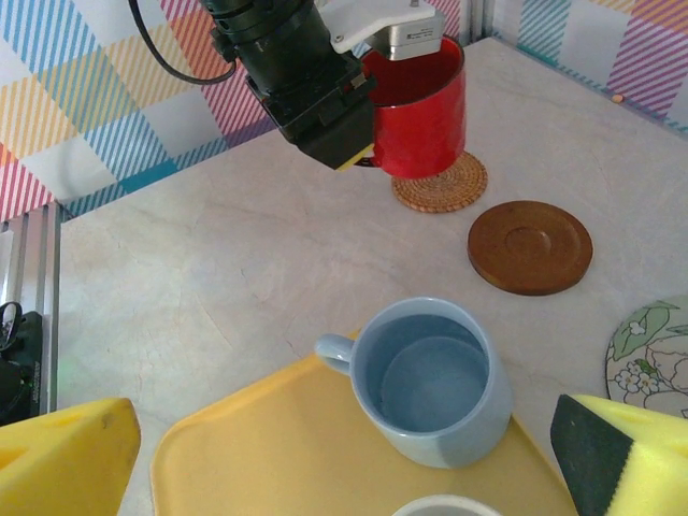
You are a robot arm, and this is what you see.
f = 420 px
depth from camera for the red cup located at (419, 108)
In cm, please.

About 29.2 cm from the camera.

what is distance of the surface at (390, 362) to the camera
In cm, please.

It's roughly 34.3 cm from the lens.

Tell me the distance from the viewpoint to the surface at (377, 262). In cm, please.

The depth is 43.4 cm.

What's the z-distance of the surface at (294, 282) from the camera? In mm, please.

It's roughly 439 mm from the lens.

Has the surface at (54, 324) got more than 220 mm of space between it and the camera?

Yes.

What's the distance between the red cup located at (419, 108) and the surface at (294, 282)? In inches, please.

Around 8.7 in.

